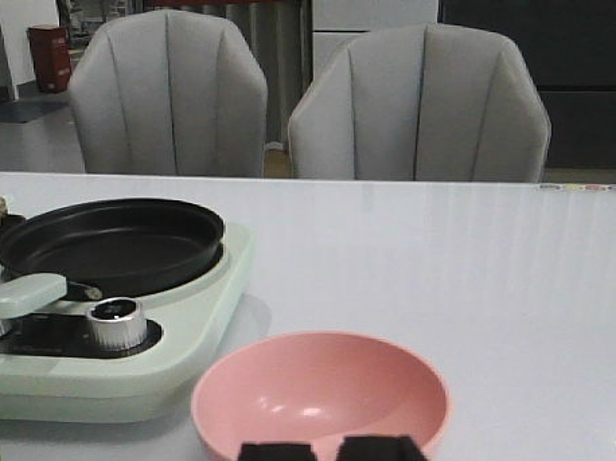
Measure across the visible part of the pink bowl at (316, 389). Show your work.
Physical span ≈ 13.0 cm
Edge pixels: (191, 406), (449, 406)
Apparent span = 449 − 191 = 258 px
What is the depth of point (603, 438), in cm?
39.6
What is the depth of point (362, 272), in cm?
61.9
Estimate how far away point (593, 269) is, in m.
0.62
